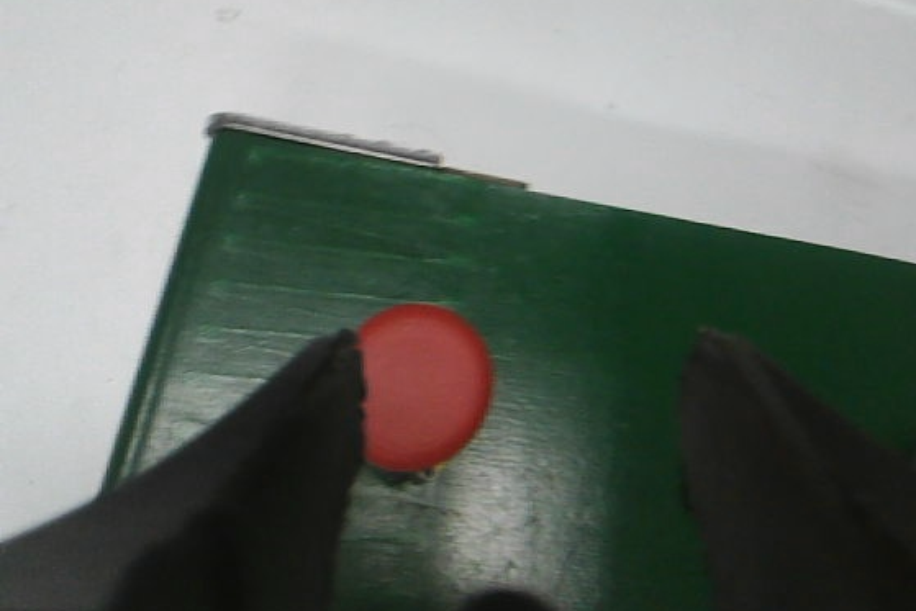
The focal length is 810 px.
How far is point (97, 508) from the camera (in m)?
0.075
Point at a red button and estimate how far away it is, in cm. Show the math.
Location: (428, 362)
Edge pixels: (423, 304), (432, 466)
Apparent size = √((432 − 423)² + (466 − 304)²) = 162 px
Physical size ≈ 4.1 cm
Depth = focal length × physical size / apparent size = 810 × 4.1 / 162 = 20.5 cm
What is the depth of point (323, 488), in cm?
10.3
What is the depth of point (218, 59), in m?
0.348
